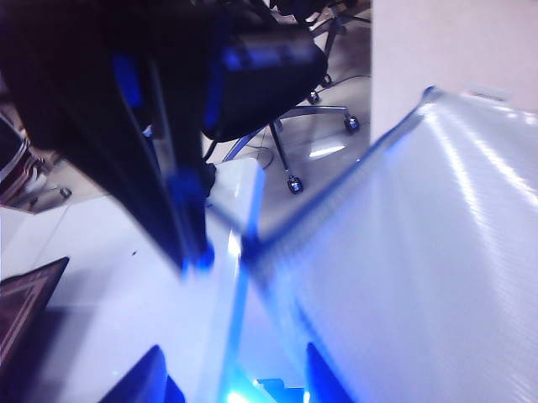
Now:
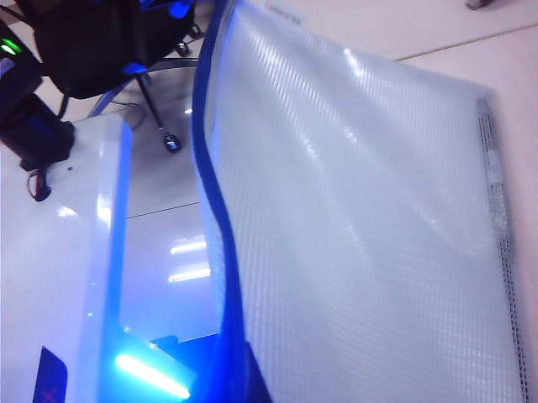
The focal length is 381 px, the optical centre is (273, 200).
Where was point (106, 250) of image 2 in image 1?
[232, 287]
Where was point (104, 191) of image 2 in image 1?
[236, 229]
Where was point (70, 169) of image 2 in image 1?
[209, 206]
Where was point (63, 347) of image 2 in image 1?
[185, 378]
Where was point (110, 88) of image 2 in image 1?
[247, 133]
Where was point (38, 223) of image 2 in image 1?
hidden
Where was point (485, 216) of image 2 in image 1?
out of view
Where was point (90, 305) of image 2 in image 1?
[213, 340]
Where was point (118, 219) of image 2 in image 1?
[245, 258]
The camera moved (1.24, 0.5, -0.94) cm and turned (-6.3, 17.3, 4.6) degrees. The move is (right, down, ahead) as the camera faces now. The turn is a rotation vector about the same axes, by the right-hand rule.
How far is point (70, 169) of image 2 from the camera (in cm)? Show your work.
Same point in image 1: (209, 206)
Lens distortion: small
Without the rotation = (209, 206) rotated by (6.3, -17.3, -4.6) degrees = (79, 173)
Shift in x = 79 - 70 = 9 px, too small to triangulate
Depth by eye ≈ 42.0 cm
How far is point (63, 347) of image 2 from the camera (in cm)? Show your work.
Same point in image 1: (185, 378)
Lens distortion: small
Without the rotation = (185, 378) rotated by (6.3, -17.3, -4.6) degrees = (73, 358)
Shift in y = 358 - 347 = 11 px
Pixels from centre = 358 - 200 = 158 px
Depth = (focal length * move down - pixels from centre * move ahead) / shift = (381 * 0.5 - 158 * (-0.94)) / 11 = (190.5 - (-148.52)) / 11 = 339.02 / 11 = 30.8 cm
